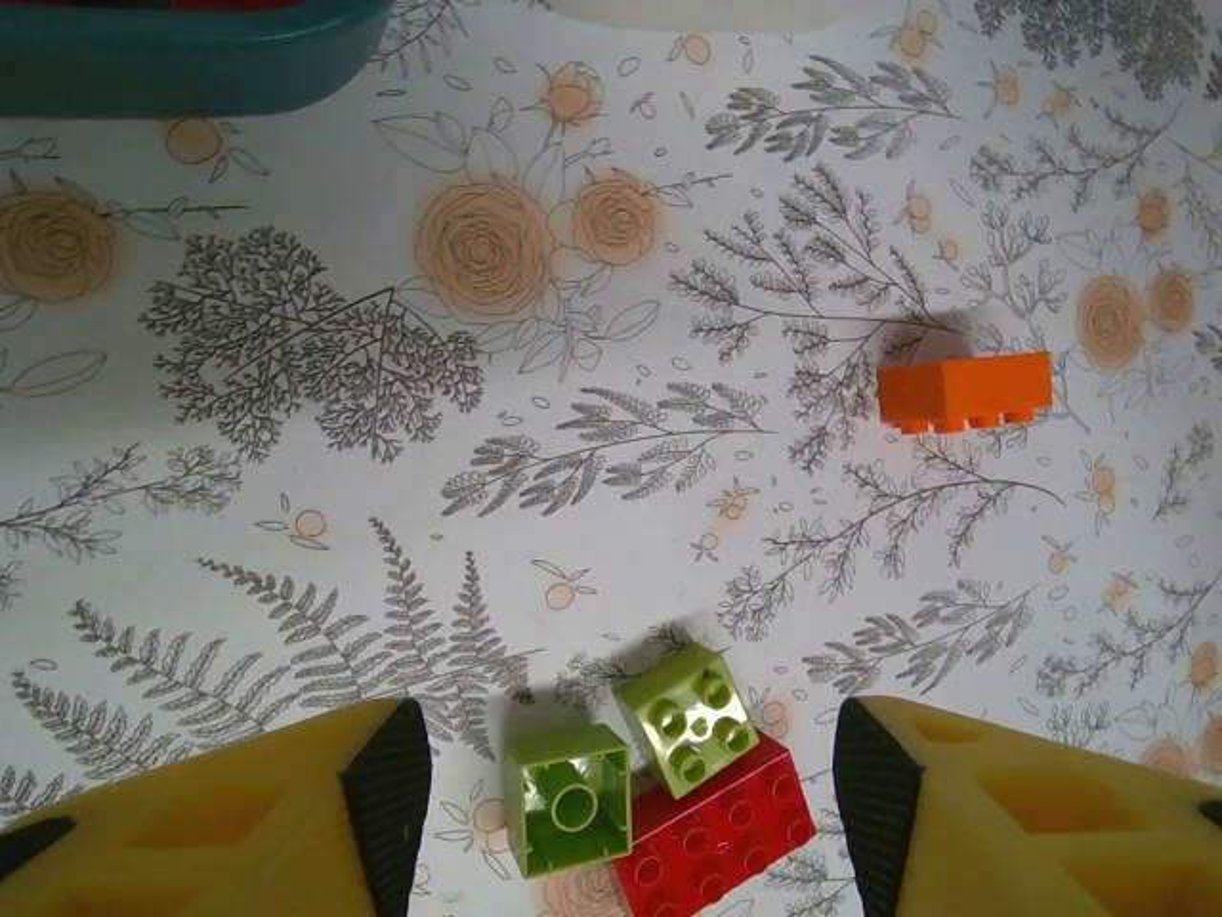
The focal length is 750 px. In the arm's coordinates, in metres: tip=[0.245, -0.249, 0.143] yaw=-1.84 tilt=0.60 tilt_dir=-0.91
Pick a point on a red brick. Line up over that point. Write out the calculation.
Red brick: pixel (726, 831)
Going straight down, the gripper lands at: (456, 590)
Error right in the picture: about 0.077 m
Error up in the picture: about -0.075 m
Picture right, in the arm's axes = (cos(yaw), sin(yaw)) = (cos(-1.84), sin(-1.84)) = (-0.266, -0.964)
Picture up, in the arm's axes = (-sin(yaw), cos(yaw)) = (0.964, -0.266)
Move = error right * picture right + error up * picture up = 0.077 * (-0.266, -0.964) + (-0.075) * (0.964, -0.266) = (-0.093, -0.054) m
New position = tip + move = (0.245, -0.249) + (-0.093, -0.054) = (0.152, -0.303) m
Distance to move = sqrt((-0.093)^2 + (-0.054)^2) = 0.108 m
Lined up before the move (within 0.02 m)? 0.108 >= 0.02, so no
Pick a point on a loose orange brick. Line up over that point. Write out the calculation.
Loose orange brick: pixel (965, 392)
Going straight down, the gripper lands at: (456, 590)
Error right in the picture: about 0.157 m
Error up in the picture: about 0.058 m
Picture right, in the arm's axes = (cos(yaw), sin(yaw)) = (cos(-1.84), sin(-1.84)) = (-0.266, -0.964)
Picture up, in the arm's axes = (-sin(yaw), cos(yaw)) = (0.964, -0.266)
Move = error right * picture right + error up * picture up = 0.157 * (-0.266, -0.964) + 0.058 * (0.964, -0.266) = (0.014, -0.167) m
New position = tip + move = (0.245, -0.249) + (0.014, -0.167) = (0.259, -0.416) m
Distance to move = sqrt(0.014^2 + (-0.167)^2) = 0.168 m
Lined up before the move (within 0.02 m)? 0.168 >= 0.02, so no
